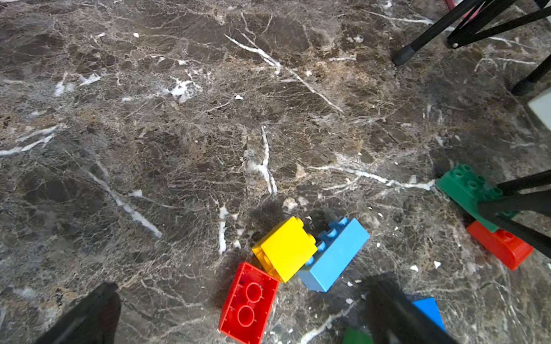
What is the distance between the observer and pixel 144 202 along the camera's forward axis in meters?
0.223

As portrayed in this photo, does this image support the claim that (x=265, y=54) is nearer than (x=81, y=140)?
No

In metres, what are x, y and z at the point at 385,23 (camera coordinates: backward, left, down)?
(-0.410, -0.165, -0.215)

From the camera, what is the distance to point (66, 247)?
194 mm

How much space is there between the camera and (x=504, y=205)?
0.277 meters

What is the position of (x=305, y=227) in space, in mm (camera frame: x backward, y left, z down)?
(-268, -27, 49)

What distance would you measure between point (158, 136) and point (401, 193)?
0.268 m

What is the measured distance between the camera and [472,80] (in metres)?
0.426

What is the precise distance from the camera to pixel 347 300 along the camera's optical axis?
26.0cm

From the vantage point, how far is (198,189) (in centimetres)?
24.3

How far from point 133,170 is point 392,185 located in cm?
27.5

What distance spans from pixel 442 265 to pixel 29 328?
0.367 meters

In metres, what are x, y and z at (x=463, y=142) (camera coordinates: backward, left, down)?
(-0.375, -0.239, -0.038)

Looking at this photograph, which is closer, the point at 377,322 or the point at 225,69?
the point at 377,322

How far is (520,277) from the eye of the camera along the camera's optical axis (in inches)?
13.08

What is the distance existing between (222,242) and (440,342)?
18.5 cm

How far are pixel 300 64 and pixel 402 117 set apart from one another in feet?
0.473

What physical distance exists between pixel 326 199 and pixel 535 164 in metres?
0.317

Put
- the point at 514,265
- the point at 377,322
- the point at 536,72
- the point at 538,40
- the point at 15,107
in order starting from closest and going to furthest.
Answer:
the point at 377,322 → the point at 15,107 → the point at 514,265 → the point at 536,72 → the point at 538,40

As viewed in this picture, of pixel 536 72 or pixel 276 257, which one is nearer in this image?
pixel 276 257

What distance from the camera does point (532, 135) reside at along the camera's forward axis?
42.3cm

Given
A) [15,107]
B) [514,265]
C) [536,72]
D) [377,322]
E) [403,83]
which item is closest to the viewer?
[377,322]

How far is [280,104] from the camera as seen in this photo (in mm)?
302
